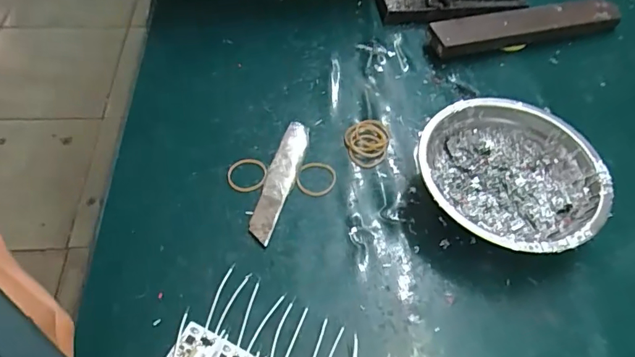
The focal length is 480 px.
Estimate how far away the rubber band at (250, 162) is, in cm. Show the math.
Edges: (226, 174), (266, 174)
Actual size ≈ 3.0 cm
Size in pixels = 266 − 226 = 40 px
Distance = focal length × actual size ÷ size in pixels = 480 × 3.0 ÷ 40 = 36.0 cm
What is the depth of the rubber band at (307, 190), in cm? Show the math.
Edges: (295, 179), (336, 179)
Actual size ≈ 3.1 cm
Size in pixels = 336 − 295 = 41 px
Distance = focal length × actual size ÷ size in pixels = 480 × 3.1 ÷ 41 = 36.3 cm
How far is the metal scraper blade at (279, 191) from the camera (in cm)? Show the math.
Edges: (300, 122), (258, 241)
Actual size ≈ 9.4 cm
Size in pixels = √((300 − 258)² + (241 − 122)²) = 126 px
Distance = focal length × actual size ÷ size in pixels = 480 × 9.4 ÷ 126 = 35.8 cm
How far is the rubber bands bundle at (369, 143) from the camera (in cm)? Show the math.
Edges: (366, 119), (366, 168)
Actual size ≈ 3.9 cm
Size in pixels = 168 − 119 = 49 px
Distance = focal length × actual size ÷ size in pixels = 480 × 3.9 ÷ 49 = 38.2 cm
